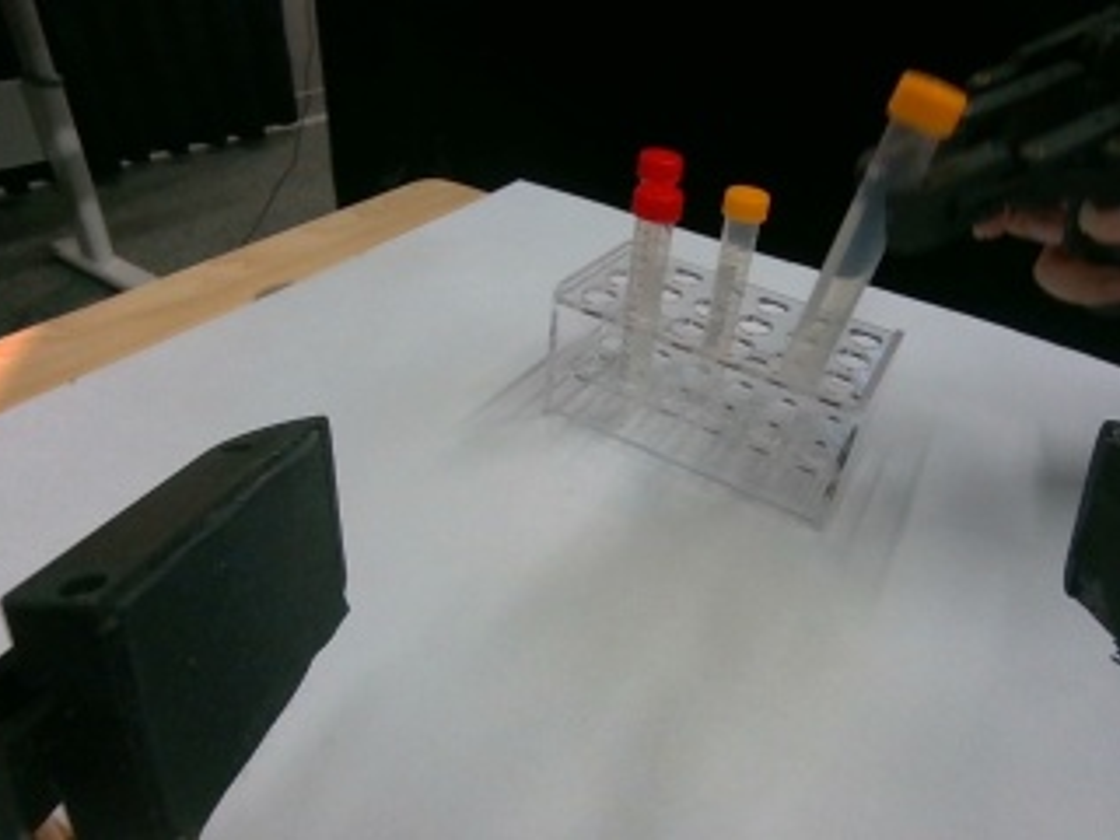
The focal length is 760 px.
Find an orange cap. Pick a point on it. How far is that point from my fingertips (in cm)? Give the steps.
Where the fingertips would meet: pixel (701, 434), depth ≈ 11.2 cm
Orange cap: pixel (929, 103), depth ≈ 22.5 cm
Ahead = object depth − fingertip depth = 22.5 − 11.2 = 11.3 cm
Right of the fingertips ≈ 7.8 cm
Down from the fingertips ≈ -9.7 cm
Distance = √(ahead² + right² + down²) = √(11.3² + 7.8² + (-9.7)²) = 16.8 cm
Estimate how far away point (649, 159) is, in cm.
37.0
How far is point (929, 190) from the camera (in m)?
0.24
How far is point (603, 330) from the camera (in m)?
0.37
